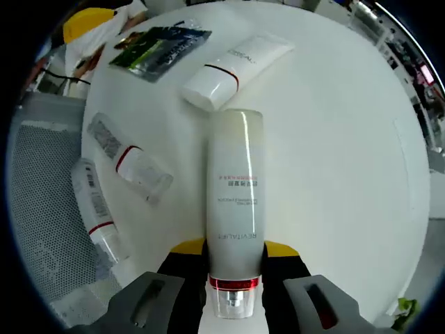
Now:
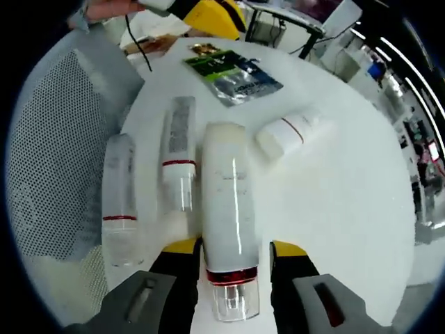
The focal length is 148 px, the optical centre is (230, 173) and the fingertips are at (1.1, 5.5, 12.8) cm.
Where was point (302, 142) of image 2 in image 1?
[238, 83]
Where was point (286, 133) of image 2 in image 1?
[213, 79]
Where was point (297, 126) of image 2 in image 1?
[226, 66]
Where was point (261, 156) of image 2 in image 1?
[198, 114]
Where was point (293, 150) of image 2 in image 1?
[224, 96]
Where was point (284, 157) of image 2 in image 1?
[216, 106]
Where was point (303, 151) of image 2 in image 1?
[244, 90]
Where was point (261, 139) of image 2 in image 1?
[188, 96]
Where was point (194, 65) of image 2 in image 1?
[119, 61]
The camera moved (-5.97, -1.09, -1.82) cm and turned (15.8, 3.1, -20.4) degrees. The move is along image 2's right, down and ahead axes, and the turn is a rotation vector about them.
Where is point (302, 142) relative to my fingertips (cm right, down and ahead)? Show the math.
Match in image 1: (238, 83)
Lens distortion: too large to triangulate
Depth ≈ 15.0 cm
Right of the camera ≈ 8.1 cm
Down from the camera ≈ -3.4 cm
Offset = (right, down, depth) − fingertips = (8.1, -3.4, 15.0) − (1.1, 5.5, 12.8) = (7.0, -8.9, 2.2) cm
Between the fingers? no
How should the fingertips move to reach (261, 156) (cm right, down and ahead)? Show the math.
Match in image 1: (198, 114)
Lens distortion: small
Without the rotation = (198, 114) rotated by (-15.8, -3.1, 20.4) degrees = (207, 148)
Disparity in x = 207 − 261 = -54 px
Pixels from centre = 207 − 230 = -23 px
Depth = (focal length × move right − pixels from centre × move ahead) / disparity = (148 × (-5.97) − (-23) × (-1.82)) / (-54) = (-883.56 − 41.86) / (-54) = -925.42 / (-54) = 17.1 cm
Right of the camera = (x − centre x) × depth / focal length = (261 − 230) × 17.1 / 148 = 3.6 cm
Down from the camera = (y − centre y) × depth / focal length = (156 − 173) × 17.1 / 148 = -2.0 cm
Offset = (right, down, depth) − fingertips = (3.6, -2.0, 17.1) − (1.1, 5.5, 12.8) = (2.5, -7.5, 4.3) cm
Between the fingers? no
